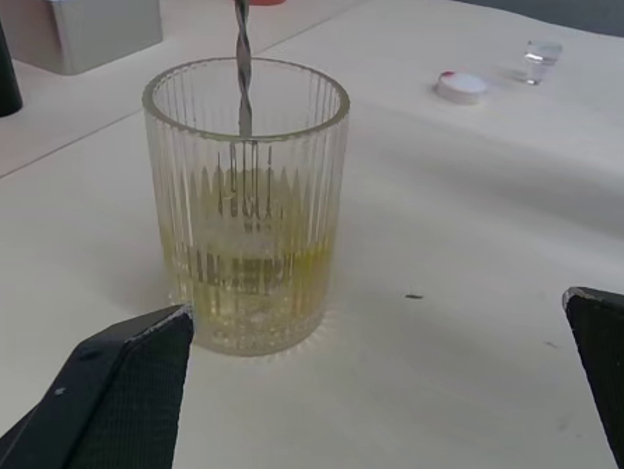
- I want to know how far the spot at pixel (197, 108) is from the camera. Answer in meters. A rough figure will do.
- ~0.21 meters
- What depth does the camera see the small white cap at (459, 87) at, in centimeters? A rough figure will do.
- ~43 centimeters
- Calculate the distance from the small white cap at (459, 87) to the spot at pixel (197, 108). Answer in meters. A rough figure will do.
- ~0.28 meters
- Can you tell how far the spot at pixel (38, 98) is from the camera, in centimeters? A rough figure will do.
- ~40 centimeters
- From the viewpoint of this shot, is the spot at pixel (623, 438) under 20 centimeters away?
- yes
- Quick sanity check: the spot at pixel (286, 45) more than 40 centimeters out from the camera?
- yes
